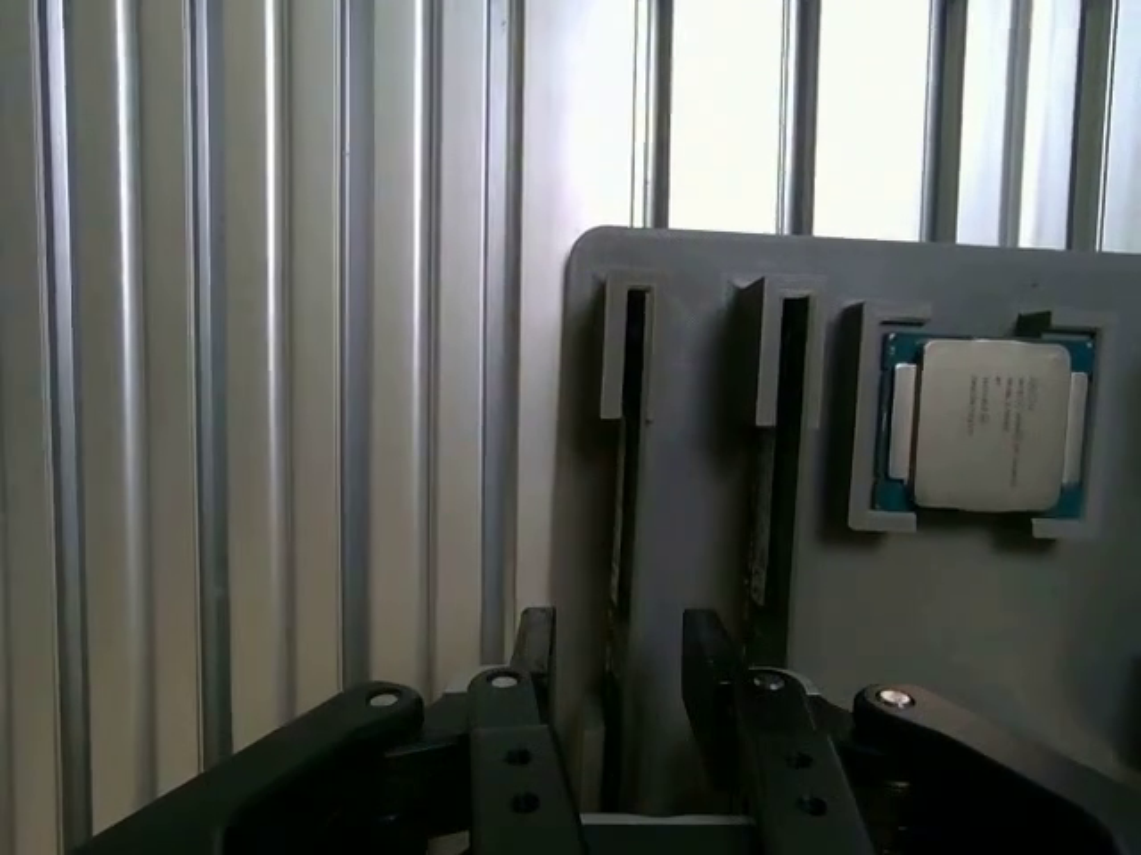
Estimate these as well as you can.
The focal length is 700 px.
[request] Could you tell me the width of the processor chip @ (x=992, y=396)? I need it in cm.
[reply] 3.7 centimetres
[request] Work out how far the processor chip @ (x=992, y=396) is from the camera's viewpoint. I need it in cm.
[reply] 17.1 centimetres
